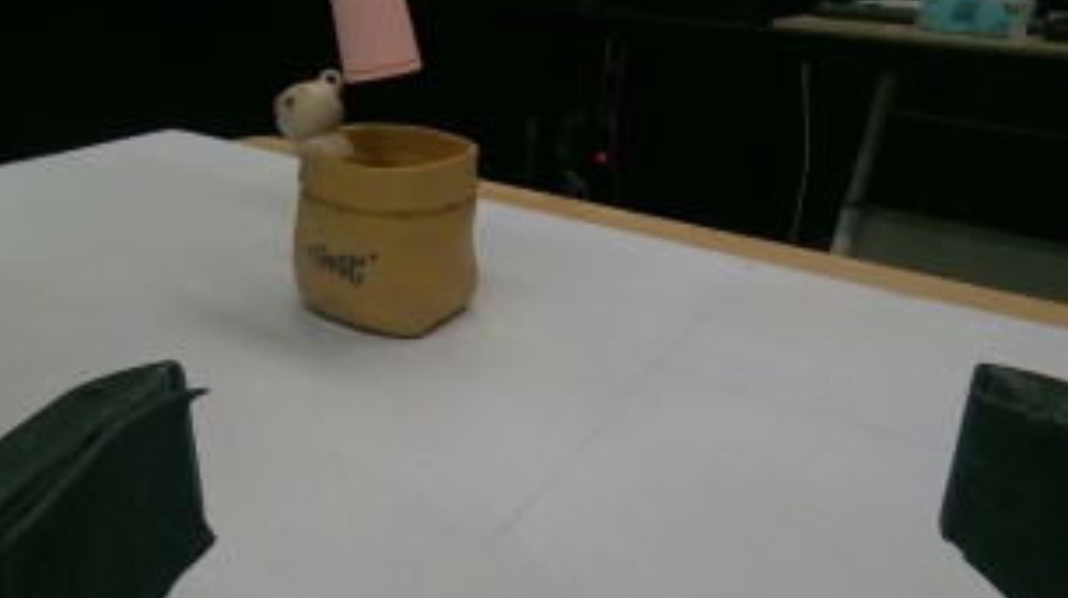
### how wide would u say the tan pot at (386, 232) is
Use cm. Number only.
7.6

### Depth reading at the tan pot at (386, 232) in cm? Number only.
31.2

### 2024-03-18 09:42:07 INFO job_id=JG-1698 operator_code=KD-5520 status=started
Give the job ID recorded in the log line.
JG-1698

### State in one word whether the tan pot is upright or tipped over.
Upright

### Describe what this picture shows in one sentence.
A tan, sack-shaped pot with a small bear figure on its rim stands on a white tabletop between two dark gripper fingers, with a pink object hanging above it.

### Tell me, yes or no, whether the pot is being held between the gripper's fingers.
No, it's standing on the table.

